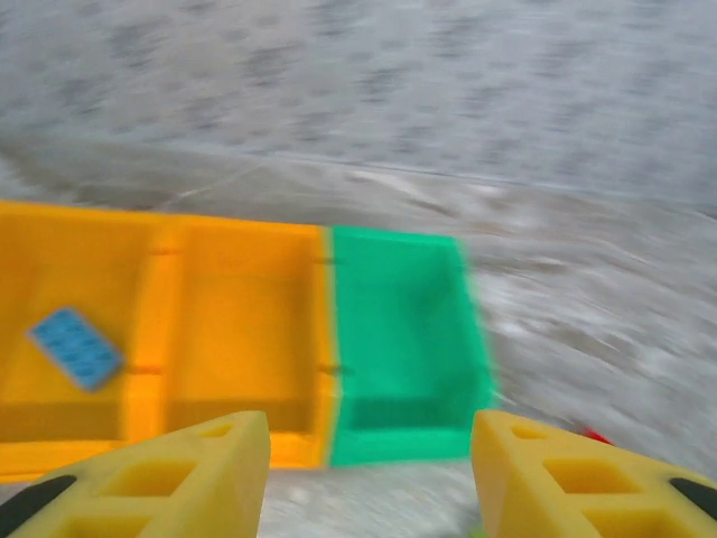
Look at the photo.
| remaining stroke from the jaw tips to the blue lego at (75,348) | 19.4 cm |
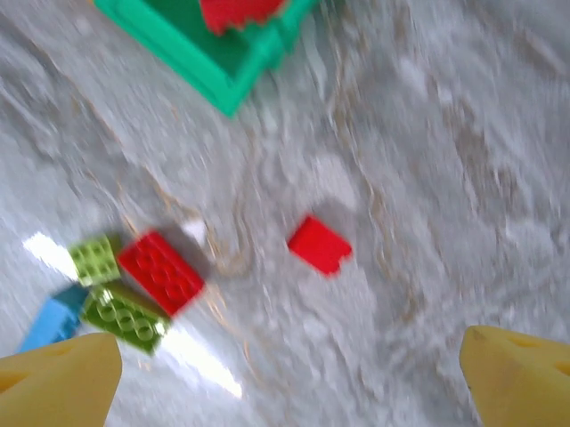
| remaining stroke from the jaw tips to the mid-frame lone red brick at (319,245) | 15.8 cm |
